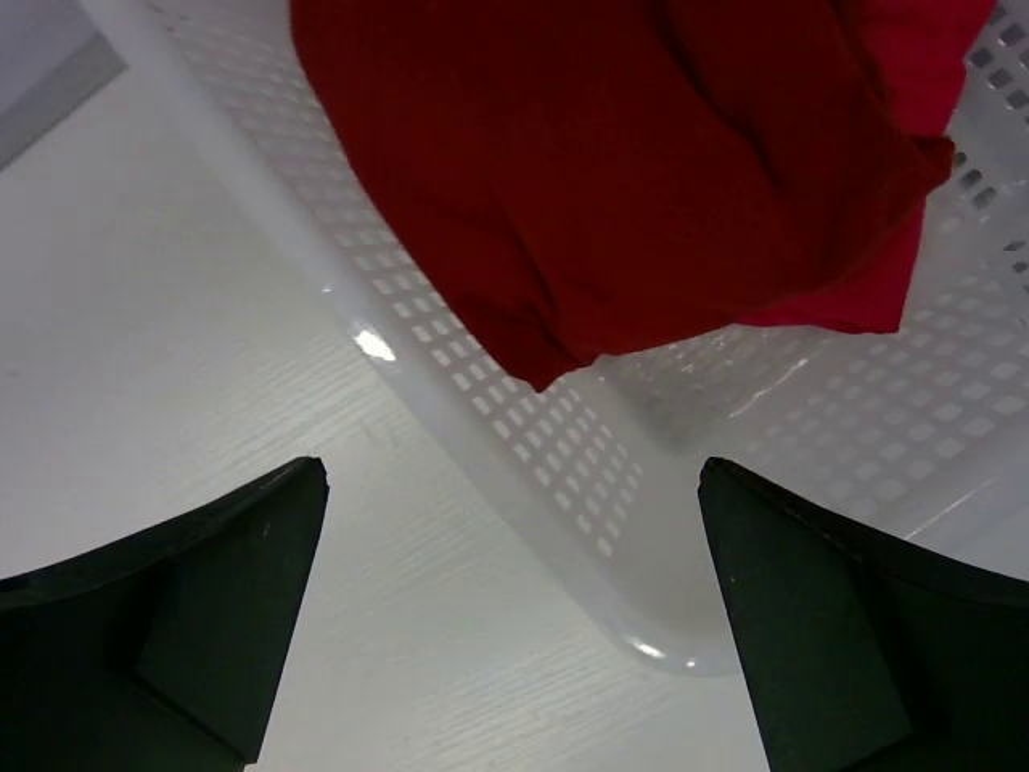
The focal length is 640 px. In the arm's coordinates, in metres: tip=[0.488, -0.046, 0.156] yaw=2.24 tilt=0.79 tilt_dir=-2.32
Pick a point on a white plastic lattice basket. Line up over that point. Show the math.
White plastic lattice basket: at (897, 430)
Where the gripper would land: (544, 425)
Gap right in the picture ≈ 0.129 m
Gap up in the picture ≈ -0.004 m
Picture right, in the arm's axes = (cos(yaw), sin(yaw)) = (cos(2.24), sin(2.24)) = (-0.620, 0.784)
Picture up, in the arm's axes = (-sin(yaw), cos(yaw)) = (-0.784, -0.620)
Move = gap right × picture right + gap up × picture up = 0.129 × (-0.620, 0.784) + (-0.004) × (-0.784, -0.620) = (-0.077, 0.104) m
Goal = tip + move = (0.488, -0.046) + (-0.077, 0.104) = (0.411, 0.058) m
Distance to move = √((-0.077)² + 0.104²) = 0.129 m
Lined up before moving (within 0.02 m)? 0.129 ≥ 0.02, so no
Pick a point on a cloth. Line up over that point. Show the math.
Cloth: at (613, 176)
Where the gripper would land: (544, 425)
Gap right in the picture ≈ 0.023 m
Gap up in the picture ≈ 0.082 m
Picture right, in the arm's axes = (cos(yaw), sin(yaw)) = (cos(2.24), sin(2.24)) = (-0.620, 0.784)
Picture up, in the arm's axes = (-sin(yaw), cos(yaw)) = (-0.784, -0.620)
Move = gap right × picture right + gap up × picture up = 0.023 × (-0.620, 0.784) + 0.082 × (-0.784, -0.620) = (-0.079, -0.033) m
Goal = tip + move = (0.488, -0.046) + (-0.079, -0.033) = (0.409, -0.079) m
Distance to move = √((-0.079)² + (-0.033)²) = 0.086 m
Lined up before moving (within 0.02 m)? 0.086 ≥ 0.02, so no
